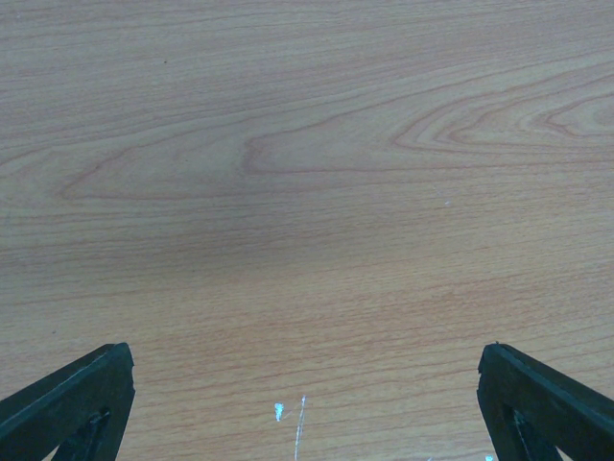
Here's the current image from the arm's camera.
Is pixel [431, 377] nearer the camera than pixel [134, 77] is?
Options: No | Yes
Yes
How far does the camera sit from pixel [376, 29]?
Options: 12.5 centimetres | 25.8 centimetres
25.8 centimetres
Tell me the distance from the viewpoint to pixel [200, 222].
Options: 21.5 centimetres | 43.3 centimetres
21.5 centimetres
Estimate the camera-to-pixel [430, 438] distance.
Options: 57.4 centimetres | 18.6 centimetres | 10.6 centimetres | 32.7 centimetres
18.6 centimetres
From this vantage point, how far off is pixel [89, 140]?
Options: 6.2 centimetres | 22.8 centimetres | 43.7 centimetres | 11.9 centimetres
22.8 centimetres
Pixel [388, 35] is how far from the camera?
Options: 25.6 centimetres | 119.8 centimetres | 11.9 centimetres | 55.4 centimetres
25.6 centimetres
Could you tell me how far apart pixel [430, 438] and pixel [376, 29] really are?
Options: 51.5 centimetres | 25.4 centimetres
25.4 centimetres
